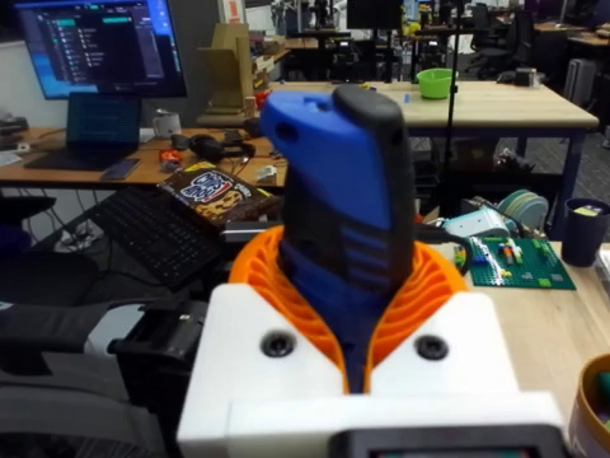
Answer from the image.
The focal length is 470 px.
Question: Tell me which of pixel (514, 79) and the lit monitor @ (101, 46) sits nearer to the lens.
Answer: The lit monitor @ (101, 46), by the look of it.

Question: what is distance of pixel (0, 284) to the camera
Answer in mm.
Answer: The depth is 1714 millimeters.

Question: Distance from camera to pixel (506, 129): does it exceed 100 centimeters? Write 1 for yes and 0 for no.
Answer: 1

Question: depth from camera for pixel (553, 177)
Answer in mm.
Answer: It's roughly 2107 millimeters from the lens.

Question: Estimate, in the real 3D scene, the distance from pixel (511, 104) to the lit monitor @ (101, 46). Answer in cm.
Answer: They're about 192.7 centimeters apart.

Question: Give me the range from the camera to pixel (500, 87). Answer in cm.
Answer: 274.7 centimeters from the camera.

